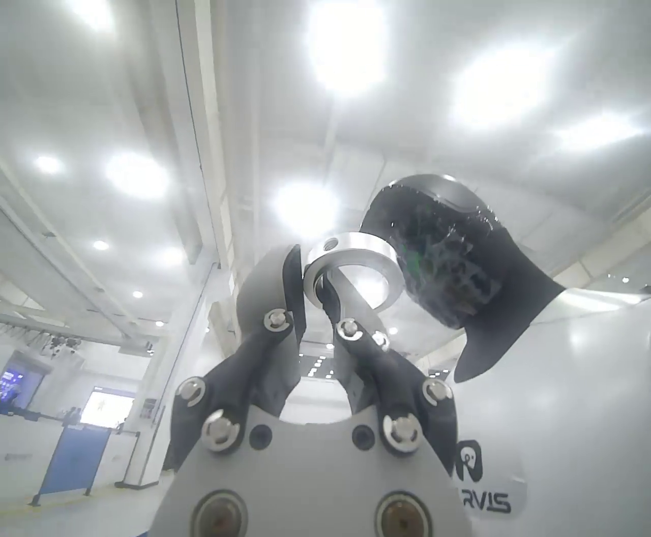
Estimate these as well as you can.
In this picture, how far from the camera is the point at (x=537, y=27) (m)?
approximately 2.283 meters
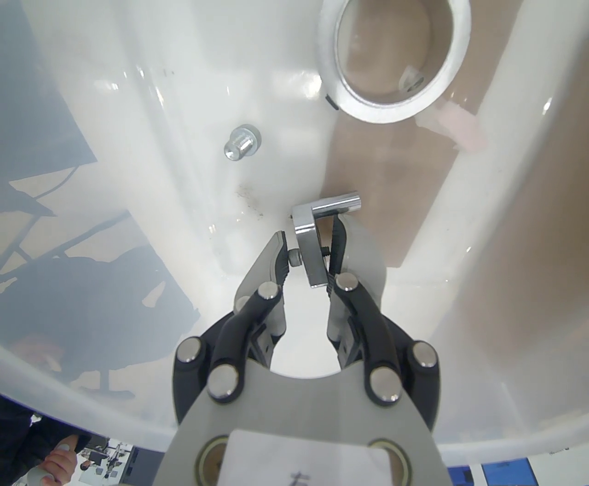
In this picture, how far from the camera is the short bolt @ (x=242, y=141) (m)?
approximately 0.092 meters
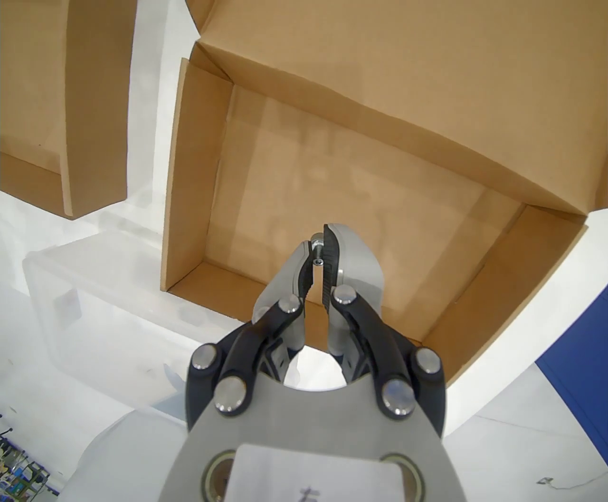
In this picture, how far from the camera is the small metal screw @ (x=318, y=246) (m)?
approximately 0.127 meters
